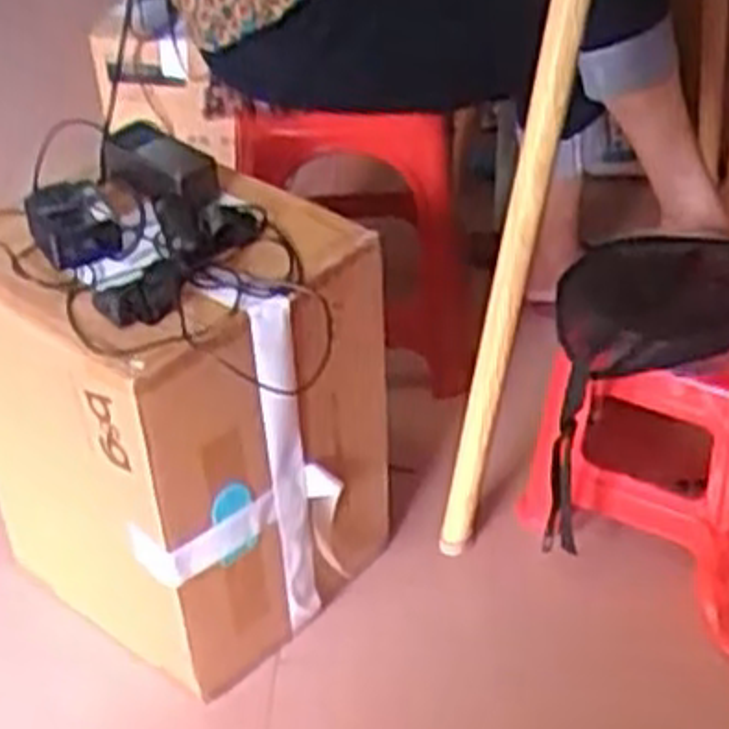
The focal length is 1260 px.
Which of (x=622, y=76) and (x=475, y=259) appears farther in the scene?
(x=475, y=259)

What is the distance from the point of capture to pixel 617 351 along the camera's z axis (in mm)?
1344

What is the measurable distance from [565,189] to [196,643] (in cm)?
79.1

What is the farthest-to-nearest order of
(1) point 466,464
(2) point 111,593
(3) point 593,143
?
(3) point 593,143, (1) point 466,464, (2) point 111,593

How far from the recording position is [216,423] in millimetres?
1224

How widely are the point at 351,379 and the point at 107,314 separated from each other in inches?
12.61

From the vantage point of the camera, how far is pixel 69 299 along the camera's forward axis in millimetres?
1205

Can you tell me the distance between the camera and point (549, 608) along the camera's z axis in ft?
4.98

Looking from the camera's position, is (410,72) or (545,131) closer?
(545,131)

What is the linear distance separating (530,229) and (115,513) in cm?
58.3

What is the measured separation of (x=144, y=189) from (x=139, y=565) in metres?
0.40

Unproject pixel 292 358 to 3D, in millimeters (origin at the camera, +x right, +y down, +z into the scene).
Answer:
(-68, -5, 1196)

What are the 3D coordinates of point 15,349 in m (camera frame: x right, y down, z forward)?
(-0.342, -0.014, 1.242)

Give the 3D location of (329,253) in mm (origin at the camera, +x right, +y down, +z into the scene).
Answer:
(-37, -115, 1329)

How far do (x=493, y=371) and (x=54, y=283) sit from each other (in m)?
0.53

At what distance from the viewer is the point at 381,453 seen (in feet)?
5.01

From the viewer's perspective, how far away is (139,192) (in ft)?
4.42

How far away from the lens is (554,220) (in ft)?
5.69

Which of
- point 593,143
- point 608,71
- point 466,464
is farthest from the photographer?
point 593,143

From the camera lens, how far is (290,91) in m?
1.55

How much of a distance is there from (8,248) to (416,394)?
2.376 ft

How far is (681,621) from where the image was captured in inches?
56.42

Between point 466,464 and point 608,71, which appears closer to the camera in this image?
point 466,464
